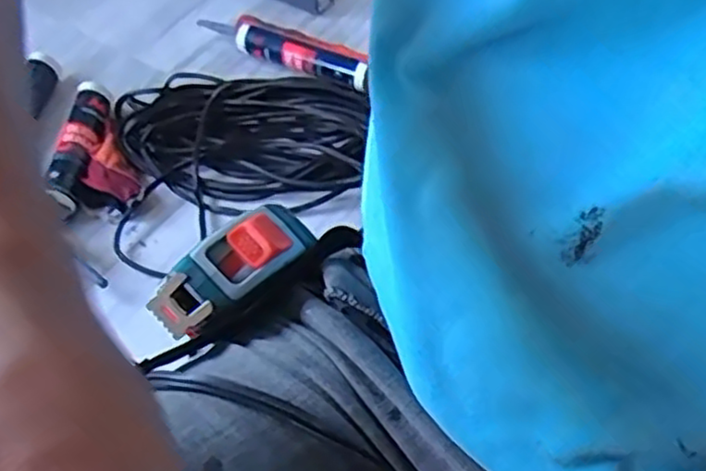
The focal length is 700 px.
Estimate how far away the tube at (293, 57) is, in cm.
101.4
